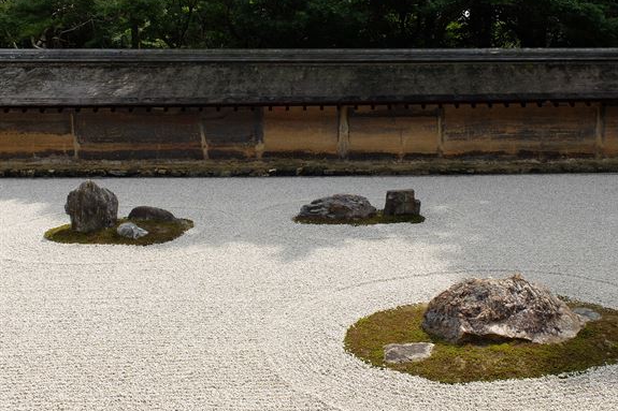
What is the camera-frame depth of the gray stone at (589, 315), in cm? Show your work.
Opposite edges: (574, 308), (597, 320)
Physical size parallel to the image plane ~ 30.4 cm
Size in the image = sqrt((597 - 574)**2 + (320 - 308)**2) = 26 px
Focal length ~ 630 px
Depth = focal length * physical size / size in the image = 630 * 30.4 / 26 = 736.6 cm
